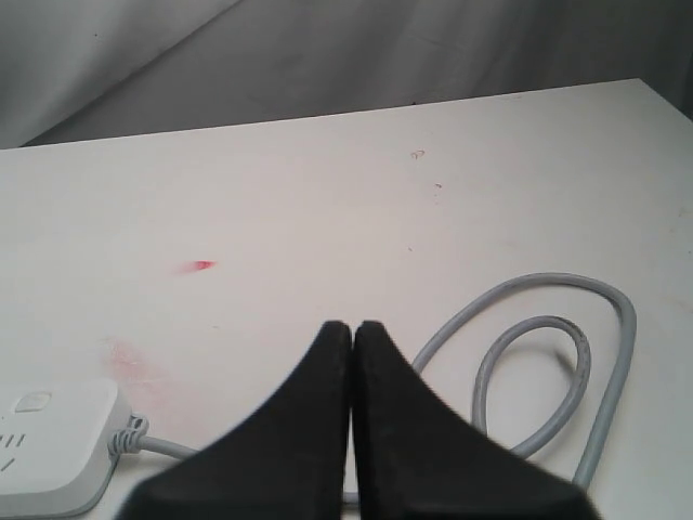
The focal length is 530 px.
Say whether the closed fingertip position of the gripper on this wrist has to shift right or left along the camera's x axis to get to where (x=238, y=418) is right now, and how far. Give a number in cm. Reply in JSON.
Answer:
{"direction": "left", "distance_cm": 6.6}

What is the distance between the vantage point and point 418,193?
50.5cm

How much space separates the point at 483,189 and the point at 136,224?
0.332 meters

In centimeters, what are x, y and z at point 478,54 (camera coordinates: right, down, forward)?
(23.2, -31.5, 94.0)

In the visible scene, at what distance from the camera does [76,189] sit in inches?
23.25

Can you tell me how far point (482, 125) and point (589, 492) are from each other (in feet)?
1.391

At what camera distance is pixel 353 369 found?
9.9cm

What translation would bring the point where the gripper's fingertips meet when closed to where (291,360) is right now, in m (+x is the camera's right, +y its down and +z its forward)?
(-0.037, 0.050, 0.235)

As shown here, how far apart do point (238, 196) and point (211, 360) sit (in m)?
0.215

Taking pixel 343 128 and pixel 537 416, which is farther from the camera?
pixel 343 128

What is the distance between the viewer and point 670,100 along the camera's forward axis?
972 mm

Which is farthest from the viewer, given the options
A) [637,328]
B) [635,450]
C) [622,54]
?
[622,54]

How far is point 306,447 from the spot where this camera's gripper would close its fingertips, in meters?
0.055

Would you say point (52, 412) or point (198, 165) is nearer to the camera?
point (52, 412)

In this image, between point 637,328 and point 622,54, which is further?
point 622,54

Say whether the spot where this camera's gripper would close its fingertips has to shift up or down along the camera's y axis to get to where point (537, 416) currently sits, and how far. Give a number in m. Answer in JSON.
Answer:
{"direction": "down", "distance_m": 0.069}

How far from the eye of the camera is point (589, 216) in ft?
1.467

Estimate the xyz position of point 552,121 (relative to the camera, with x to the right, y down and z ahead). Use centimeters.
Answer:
(22.9, -12.4, 59.2)

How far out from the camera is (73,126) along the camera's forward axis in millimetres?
1001

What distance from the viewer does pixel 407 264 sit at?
1.384 feet

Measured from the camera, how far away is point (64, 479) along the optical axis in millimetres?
270

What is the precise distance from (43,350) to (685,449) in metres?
0.410

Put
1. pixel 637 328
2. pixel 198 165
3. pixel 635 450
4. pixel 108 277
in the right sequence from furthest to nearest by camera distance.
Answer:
pixel 198 165 → pixel 108 277 → pixel 637 328 → pixel 635 450

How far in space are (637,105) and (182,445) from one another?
575 millimetres

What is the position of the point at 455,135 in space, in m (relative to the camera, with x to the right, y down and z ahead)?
(0.122, -0.110, 0.592)

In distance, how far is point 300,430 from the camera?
72 millimetres

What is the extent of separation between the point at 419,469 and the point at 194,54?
0.978 meters
